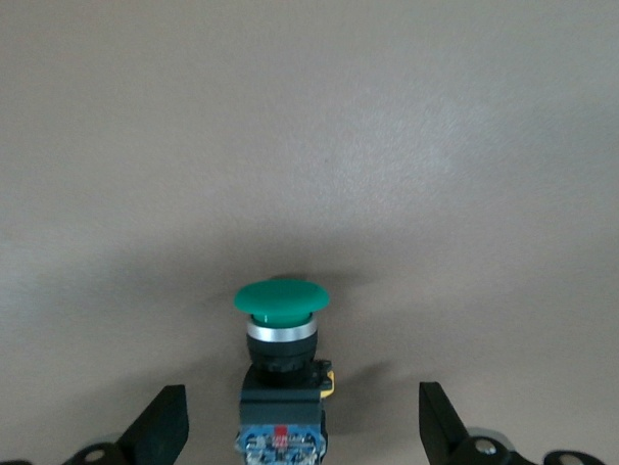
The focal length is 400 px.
What move in the gripper's own frame would carry the fingertips to the round green cap? In m, please. Answer: Left: 0.009 meters; up: 0.038 meters; back: 0.002 meters
